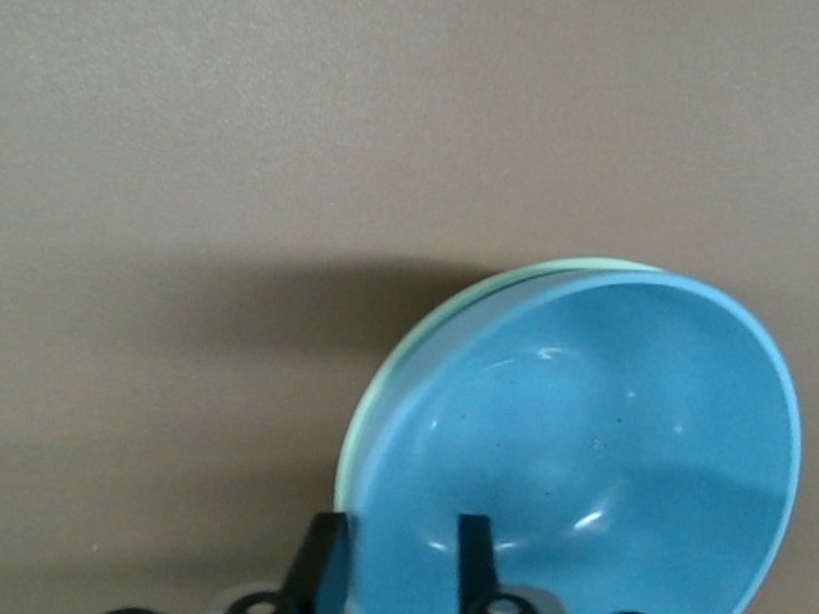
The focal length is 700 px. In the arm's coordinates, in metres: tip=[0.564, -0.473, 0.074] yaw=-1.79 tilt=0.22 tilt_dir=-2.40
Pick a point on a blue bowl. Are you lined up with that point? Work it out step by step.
Blue bowl: at (604, 406)
Spot straight below the gripper: (383, 470)
Error right in the picture ≈ 0.074 m
Error up in the picture ≈ 0.009 m
Picture right, in the arm's axes = (cos(yaw), sin(yaw)) = (cos(-1.79), sin(-1.79)) = (-0.217, -0.976)
Picture up, in the arm's axes = (-sin(yaw), cos(yaw)) = (0.976, -0.217)
Move = error right × picture right + error up × picture up = 0.074 × (-0.217, -0.976) + 0.009 × (0.976, -0.217) = (-0.007, -0.074) m
Goal = tip + move = (0.564, -0.473) + (-0.007, -0.074) = (0.557, -0.547) m
Distance to move = √((-0.007)² + (-0.074)²) = 0.074 m
Lined up (within 0.02 m)? 0.074 ≥ 0.02, so no
